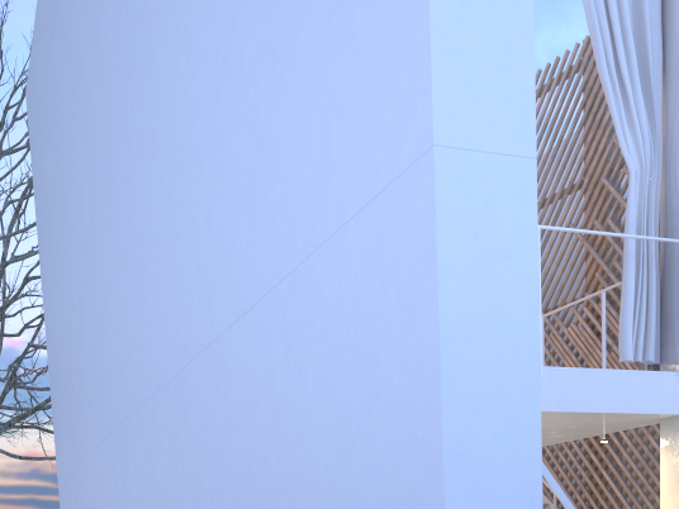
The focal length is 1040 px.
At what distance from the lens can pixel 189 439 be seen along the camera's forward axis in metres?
3.76

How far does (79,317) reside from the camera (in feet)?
22.3

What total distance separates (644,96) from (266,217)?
91.3 inches

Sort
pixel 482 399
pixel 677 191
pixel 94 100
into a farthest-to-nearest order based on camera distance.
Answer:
pixel 94 100 → pixel 677 191 → pixel 482 399

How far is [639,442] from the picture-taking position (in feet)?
22.9

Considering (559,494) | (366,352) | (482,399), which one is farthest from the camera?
(559,494)

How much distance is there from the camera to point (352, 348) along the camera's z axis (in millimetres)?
2220

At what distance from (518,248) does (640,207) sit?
2.73m

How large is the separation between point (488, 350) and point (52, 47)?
240 inches

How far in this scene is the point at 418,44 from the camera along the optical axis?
6.52 feet

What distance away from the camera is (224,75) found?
327 cm

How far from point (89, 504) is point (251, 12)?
14.7 ft

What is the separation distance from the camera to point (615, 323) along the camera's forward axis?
740 centimetres

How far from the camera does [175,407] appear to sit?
157 inches

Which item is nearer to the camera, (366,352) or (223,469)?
(366,352)

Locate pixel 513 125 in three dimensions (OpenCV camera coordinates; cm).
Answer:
(29, -20, 196)

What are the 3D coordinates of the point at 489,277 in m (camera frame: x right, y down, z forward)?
(0.25, 0.03, 1.88)

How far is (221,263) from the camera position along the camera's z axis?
331 centimetres

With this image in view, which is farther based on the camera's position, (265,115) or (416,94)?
(265,115)

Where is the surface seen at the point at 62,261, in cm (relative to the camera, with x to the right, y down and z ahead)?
(-180, 8, 755)

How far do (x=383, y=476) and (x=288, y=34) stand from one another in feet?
3.59

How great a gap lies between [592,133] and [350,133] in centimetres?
603

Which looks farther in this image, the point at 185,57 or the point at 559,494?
the point at 185,57
